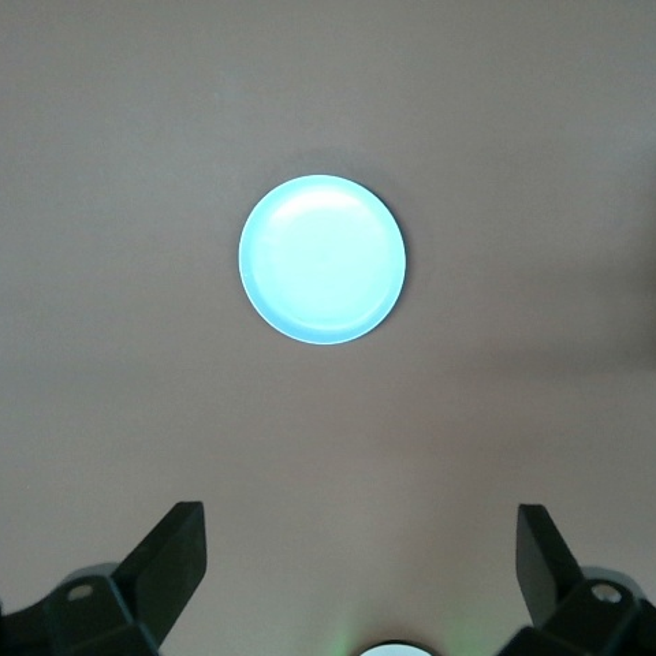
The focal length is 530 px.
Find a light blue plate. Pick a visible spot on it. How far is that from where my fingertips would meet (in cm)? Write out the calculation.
Where the fingertips would meet: pixel (360, 534), depth ≈ 16.4 cm
Light blue plate: pixel (321, 256), depth ≈ 59.0 cm
Ahead = object depth − fingertip depth = 59.0 − 16.4 = 42.6 cm
Right of the fingertips ≈ -7.0 cm
Down from the fingertips ≈ -14.9 cm
Total distance = √(ahead² + right² + down²) = √(42.6² + (-7.0)² + (-14.9)²) = 45.7 cm
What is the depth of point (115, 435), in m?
0.662
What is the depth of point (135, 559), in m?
0.117
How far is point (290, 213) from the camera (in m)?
0.581
